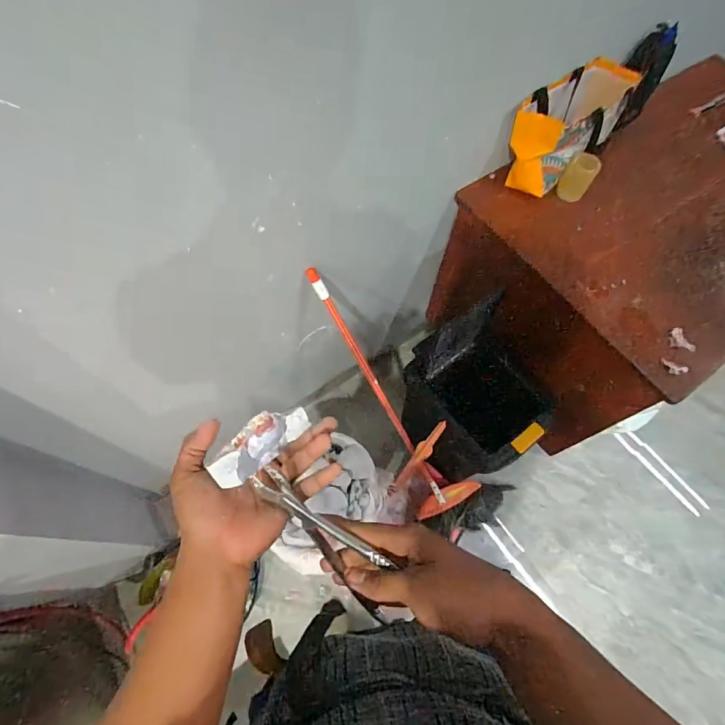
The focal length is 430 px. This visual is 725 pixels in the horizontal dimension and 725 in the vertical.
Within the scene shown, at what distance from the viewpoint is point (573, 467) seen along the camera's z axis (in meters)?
1.43

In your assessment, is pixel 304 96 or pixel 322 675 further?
pixel 304 96

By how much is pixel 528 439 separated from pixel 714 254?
560 millimetres

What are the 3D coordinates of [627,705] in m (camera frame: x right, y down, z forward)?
(0.190, 0.245, 0.304)

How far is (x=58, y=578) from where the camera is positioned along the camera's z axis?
0.94m

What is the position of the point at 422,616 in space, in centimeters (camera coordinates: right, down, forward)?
(4.4, 18.7, 31.3)

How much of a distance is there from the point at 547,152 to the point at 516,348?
45.3 centimetres

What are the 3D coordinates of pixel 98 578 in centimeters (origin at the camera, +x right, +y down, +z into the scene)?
(-62.3, 51.0, 100.7)

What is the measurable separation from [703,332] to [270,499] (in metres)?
0.91

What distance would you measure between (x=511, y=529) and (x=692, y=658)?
1.872 feet

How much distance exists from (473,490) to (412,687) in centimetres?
103.2

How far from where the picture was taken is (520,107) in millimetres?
903

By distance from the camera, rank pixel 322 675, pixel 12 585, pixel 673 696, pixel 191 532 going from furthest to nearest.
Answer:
pixel 673 696 > pixel 12 585 > pixel 322 675 > pixel 191 532

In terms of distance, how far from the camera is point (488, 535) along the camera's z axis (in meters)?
1.31

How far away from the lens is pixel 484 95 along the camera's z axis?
2.977ft

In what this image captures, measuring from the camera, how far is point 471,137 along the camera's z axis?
965mm

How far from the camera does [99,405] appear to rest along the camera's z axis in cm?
84.5

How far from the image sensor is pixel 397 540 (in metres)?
0.35

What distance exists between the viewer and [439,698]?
342 mm

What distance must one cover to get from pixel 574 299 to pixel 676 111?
0.76m

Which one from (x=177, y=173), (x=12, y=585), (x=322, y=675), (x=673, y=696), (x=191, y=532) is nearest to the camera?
(x=191, y=532)

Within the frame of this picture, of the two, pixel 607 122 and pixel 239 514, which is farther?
pixel 607 122

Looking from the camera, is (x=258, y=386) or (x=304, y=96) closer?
(x=304, y=96)
